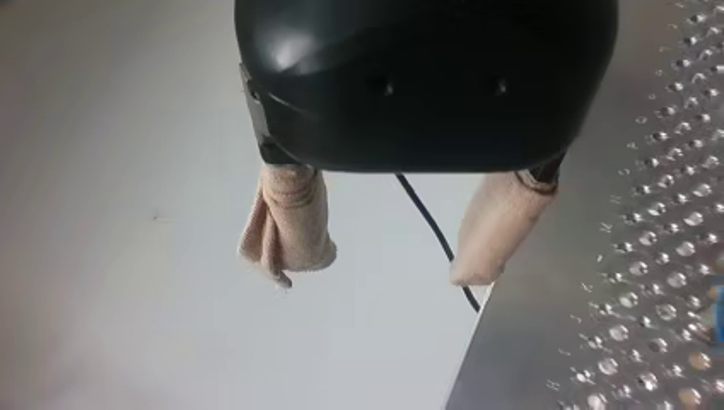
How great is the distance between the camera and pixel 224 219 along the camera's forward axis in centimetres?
121.9

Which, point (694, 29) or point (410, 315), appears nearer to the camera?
point (694, 29)

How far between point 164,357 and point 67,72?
1.00 meters

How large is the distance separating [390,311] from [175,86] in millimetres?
900

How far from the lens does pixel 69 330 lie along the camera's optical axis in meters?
1.20

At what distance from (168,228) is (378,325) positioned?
577 mm

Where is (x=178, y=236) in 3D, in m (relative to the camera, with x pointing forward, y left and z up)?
(1.231, 0.449, -0.037)

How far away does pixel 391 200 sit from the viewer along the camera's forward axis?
112.9 cm

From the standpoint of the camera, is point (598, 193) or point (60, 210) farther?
point (60, 210)

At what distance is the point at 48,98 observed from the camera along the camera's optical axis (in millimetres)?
1554

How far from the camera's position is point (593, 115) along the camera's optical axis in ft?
1.13

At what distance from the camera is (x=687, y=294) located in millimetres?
286

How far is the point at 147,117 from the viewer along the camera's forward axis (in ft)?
4.66

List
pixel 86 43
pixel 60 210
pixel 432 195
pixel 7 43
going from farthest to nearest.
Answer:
pixel 7 43 → pixel 86 43 → pixel 60 210 → pixel 432 195

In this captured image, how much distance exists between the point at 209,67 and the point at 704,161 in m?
1.36

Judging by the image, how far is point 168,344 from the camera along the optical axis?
1.13 meters

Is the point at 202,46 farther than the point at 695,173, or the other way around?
the point at 202,46

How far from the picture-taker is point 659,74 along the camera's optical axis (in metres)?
0.34

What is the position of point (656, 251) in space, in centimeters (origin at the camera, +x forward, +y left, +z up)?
(29.9, -16.5, -1.8)

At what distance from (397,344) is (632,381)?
2.472 feet

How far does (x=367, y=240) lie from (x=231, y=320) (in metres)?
0.34

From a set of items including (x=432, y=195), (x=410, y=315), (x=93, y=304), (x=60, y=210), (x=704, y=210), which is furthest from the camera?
(x=60, y=210)

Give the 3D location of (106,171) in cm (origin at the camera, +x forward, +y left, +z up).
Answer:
(137.0, 68.7, 13.0)
